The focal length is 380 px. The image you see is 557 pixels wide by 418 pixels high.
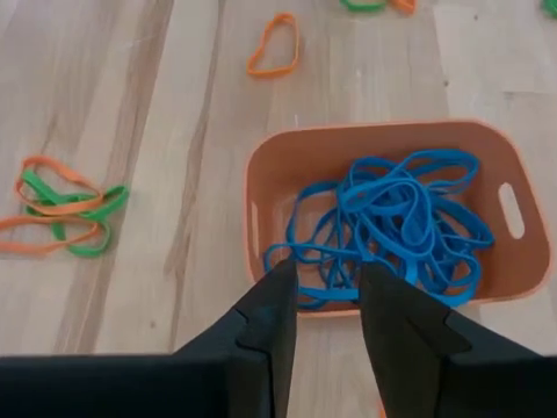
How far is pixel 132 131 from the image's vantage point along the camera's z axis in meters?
0.288

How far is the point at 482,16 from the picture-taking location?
12.87 inches

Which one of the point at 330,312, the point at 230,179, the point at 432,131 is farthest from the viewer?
the point at 230,179

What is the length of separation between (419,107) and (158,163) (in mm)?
203

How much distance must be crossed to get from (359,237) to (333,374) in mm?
81

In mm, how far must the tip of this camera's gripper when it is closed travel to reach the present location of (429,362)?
48

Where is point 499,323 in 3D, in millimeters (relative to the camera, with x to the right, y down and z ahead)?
(136, 71, 224)

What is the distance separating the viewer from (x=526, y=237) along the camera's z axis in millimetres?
196

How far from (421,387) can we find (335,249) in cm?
15.5

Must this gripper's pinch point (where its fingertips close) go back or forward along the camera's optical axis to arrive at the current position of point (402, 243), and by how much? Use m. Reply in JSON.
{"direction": "forward", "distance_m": 0.105}

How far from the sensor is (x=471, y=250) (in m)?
0.223

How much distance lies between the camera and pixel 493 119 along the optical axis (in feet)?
0.930

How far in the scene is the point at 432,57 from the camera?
30.9cm

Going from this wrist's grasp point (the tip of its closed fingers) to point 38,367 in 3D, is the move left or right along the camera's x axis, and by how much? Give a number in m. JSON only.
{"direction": "left", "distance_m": 0.037}

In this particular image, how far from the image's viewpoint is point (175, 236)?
0.254 metres

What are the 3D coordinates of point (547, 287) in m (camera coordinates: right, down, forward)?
(0.172, 0.050, 0.231)

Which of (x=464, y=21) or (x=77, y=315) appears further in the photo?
(x=464, y=21)

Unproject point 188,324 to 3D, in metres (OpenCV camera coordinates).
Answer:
(-0.055, 0.070, 0.231)

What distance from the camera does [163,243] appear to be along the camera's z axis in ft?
0.827

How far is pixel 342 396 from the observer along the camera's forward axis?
21.2 centimetres

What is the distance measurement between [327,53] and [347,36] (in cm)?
2.7

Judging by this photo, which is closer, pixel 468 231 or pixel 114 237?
pixel 468 231

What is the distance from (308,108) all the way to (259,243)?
12.9 centimetres

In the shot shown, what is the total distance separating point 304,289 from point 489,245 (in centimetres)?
11.4

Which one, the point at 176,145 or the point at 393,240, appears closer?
the point at 393,240

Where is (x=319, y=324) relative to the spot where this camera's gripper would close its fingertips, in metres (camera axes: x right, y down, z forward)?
(0.010, 0.052, 0.120)

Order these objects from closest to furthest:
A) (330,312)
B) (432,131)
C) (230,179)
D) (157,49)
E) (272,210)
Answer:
(330,312) → (432,131) → (272,210) → (230,179) → (157,49)
